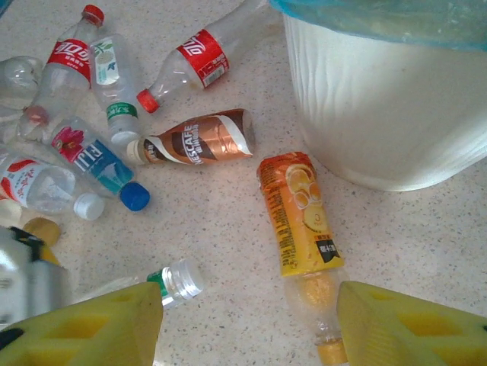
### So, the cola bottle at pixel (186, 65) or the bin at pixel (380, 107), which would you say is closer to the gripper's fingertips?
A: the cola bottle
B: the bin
B

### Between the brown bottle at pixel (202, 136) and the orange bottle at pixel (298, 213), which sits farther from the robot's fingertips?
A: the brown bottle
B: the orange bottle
A

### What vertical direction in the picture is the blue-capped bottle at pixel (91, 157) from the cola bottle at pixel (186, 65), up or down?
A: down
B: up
A

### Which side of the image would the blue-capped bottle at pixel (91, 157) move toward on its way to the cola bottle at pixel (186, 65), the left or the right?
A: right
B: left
A

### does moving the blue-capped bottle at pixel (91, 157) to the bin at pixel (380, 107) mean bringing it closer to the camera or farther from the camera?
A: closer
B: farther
A

